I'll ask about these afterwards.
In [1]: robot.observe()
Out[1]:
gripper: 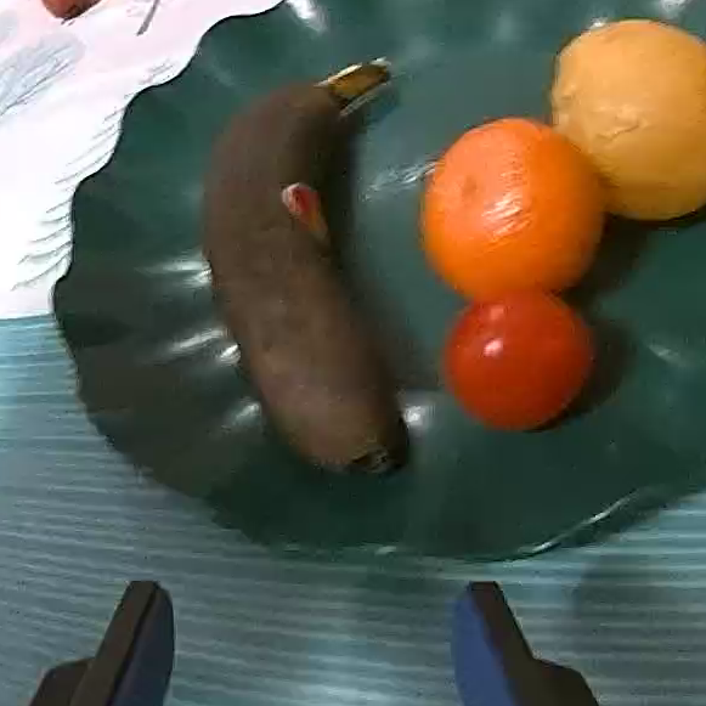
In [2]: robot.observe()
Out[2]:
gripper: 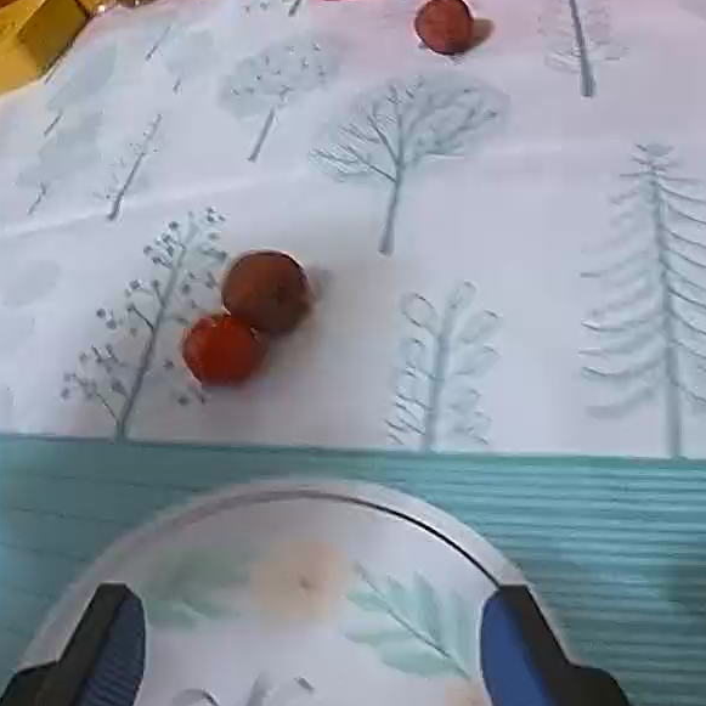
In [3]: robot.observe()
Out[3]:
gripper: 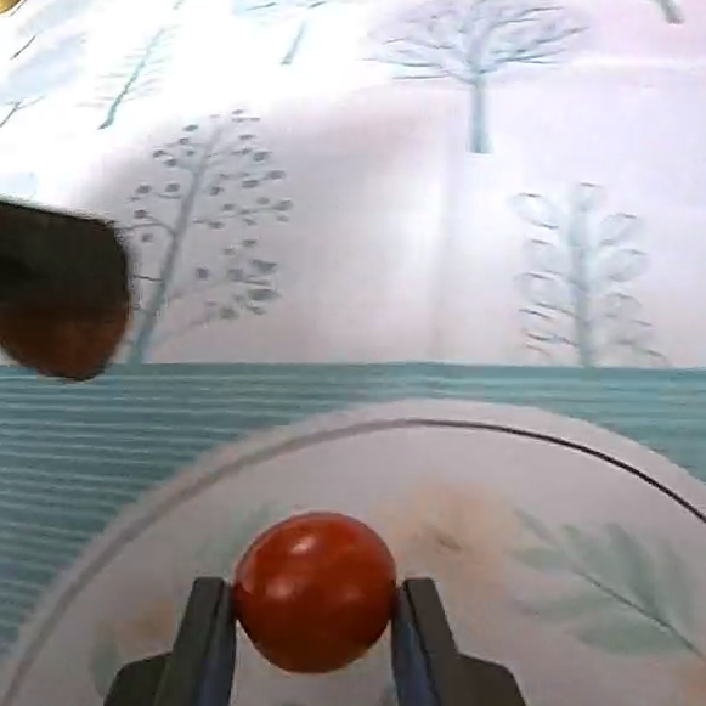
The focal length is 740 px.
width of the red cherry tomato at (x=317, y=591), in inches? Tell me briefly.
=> Somewhere near 1.0 in.
